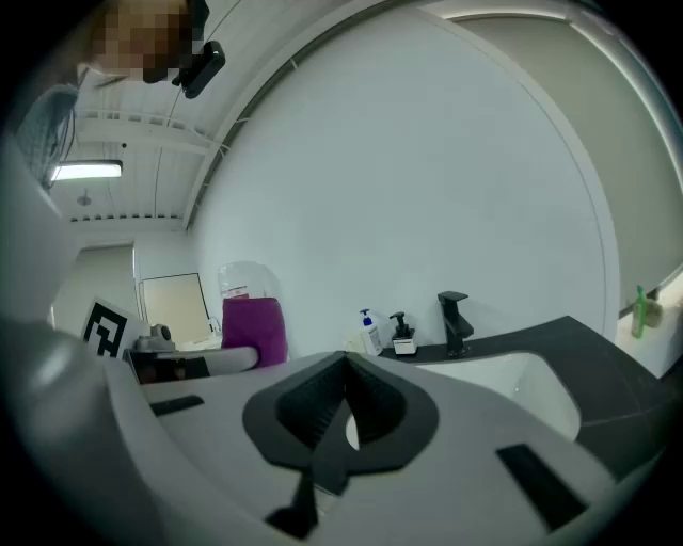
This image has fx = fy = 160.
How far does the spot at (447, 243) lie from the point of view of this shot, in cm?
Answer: Approximately 44.5 centimetres.
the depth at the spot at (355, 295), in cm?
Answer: I'd say 63.3 centimetres.
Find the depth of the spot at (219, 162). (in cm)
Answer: About 133.0 centimetres from the camera.
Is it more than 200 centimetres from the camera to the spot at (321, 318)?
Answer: No.
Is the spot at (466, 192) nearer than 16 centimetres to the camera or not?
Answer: No.
